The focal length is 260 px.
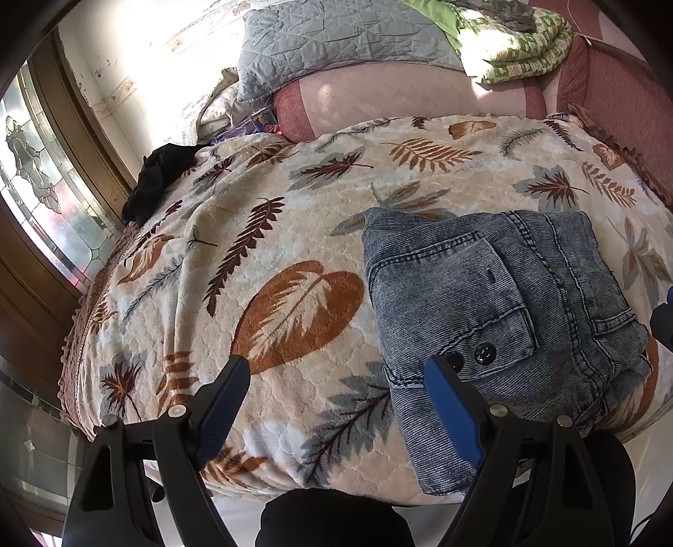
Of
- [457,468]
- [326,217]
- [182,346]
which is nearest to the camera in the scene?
[457,468]

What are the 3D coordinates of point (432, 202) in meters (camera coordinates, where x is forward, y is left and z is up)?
(0.309, -0.128, 0.114)

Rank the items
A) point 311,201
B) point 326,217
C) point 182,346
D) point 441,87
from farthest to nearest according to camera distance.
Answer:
point 441,87
point 311,201
point 326,217
point 182,346

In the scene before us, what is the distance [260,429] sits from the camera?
189 mm

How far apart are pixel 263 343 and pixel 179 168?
2.392ft

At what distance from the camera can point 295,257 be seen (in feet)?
0.993

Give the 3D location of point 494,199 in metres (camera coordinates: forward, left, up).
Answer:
(0.283, -0.214, 0.120)

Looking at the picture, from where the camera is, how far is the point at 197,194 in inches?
20.94

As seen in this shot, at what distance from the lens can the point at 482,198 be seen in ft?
0.952

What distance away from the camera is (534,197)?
265 millimetres

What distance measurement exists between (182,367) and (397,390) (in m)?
0.219

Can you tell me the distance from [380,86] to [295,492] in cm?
78.3

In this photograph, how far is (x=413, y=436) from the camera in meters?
0.133

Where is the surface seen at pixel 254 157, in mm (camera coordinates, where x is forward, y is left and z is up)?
(535, 193, 313)

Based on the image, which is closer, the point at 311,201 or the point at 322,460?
the point at 322,460

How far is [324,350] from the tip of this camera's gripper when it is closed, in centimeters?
8.4

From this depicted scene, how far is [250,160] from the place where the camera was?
1.737 feet

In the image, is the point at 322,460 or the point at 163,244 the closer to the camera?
the point at 322,460

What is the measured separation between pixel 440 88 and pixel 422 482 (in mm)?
754

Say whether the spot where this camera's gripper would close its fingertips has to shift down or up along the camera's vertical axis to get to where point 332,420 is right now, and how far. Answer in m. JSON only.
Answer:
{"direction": "down", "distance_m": 0.066}

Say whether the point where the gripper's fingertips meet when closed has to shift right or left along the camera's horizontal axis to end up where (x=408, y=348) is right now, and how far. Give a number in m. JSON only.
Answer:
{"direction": "right", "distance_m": 0.048}

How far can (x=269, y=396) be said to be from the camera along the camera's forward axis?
0.656 ft

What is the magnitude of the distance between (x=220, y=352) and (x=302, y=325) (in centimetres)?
9.2

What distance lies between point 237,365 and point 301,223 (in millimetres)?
272

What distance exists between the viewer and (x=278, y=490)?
18.4cm

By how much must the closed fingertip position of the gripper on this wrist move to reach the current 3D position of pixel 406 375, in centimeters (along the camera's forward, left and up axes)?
(2.4, -4.6, -2.0)

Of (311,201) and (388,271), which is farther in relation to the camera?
(311,201)
